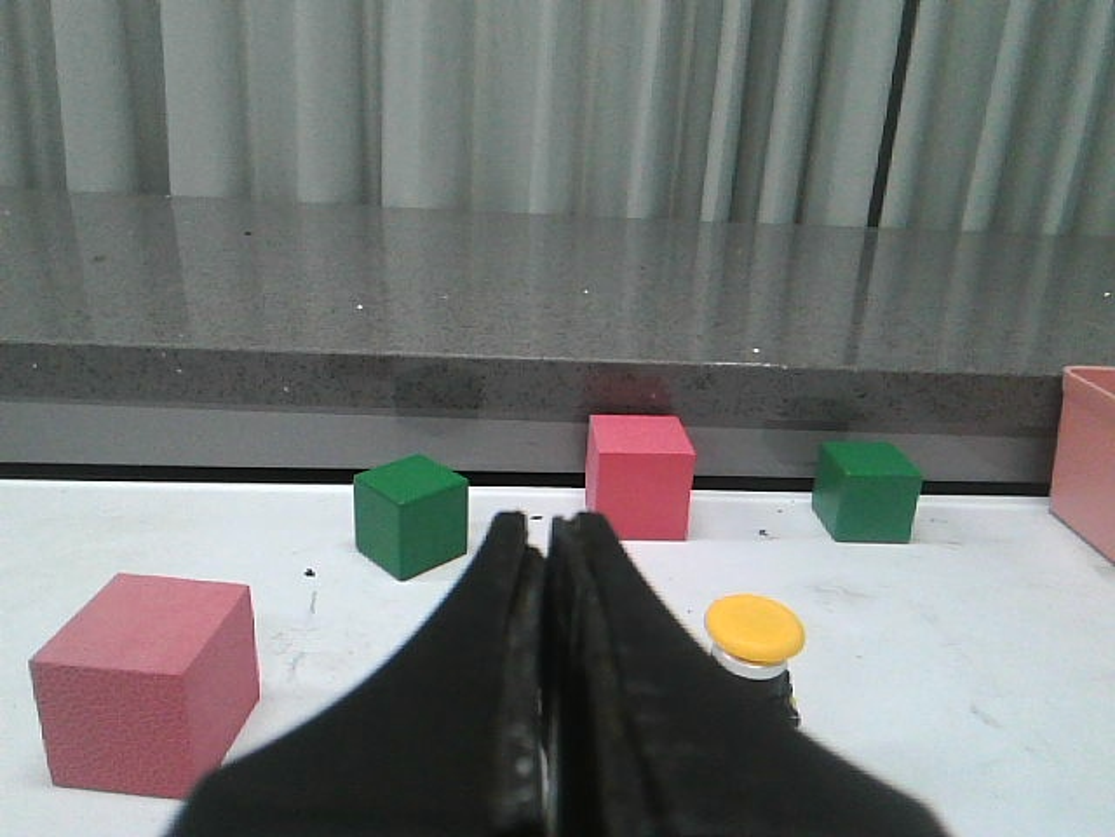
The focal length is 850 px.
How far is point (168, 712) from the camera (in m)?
0.316
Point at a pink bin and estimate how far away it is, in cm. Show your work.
Position in the image: (1082, 496)
Opposite edges: (1082, 367), (1082, 536)
Span in pixels = 536 - 367 = 169 px
Real span ≈ 11.0 cm
Depth = focal length · real span / span in pixels = 850 · 11.0 / 169 = 55.3 cm
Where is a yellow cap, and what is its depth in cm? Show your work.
Position in the image: (756, 628)
Opposite edges: (708, 629), (804, 629)
Span in pixels = 804 - 708 = 96 px
Real span ≈ 3.7 cm
Depth = focal length · real span / span in pixels = 850 · 3.7 / 96 = 32.8 cm
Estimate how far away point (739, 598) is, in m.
0.343
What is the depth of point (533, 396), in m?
0.570
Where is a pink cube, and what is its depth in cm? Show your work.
Position in the image: (145, 680)
Opposite edges: (32, 675), (258, 695)
Span in pixels = √((258 - 32)² + (695 - 675)²) = 227 px
Real span ≈ 9.0 cm
Depth = focal length · real span / span in pixels = 850 · 9.0 / 227 = 33.7 cm
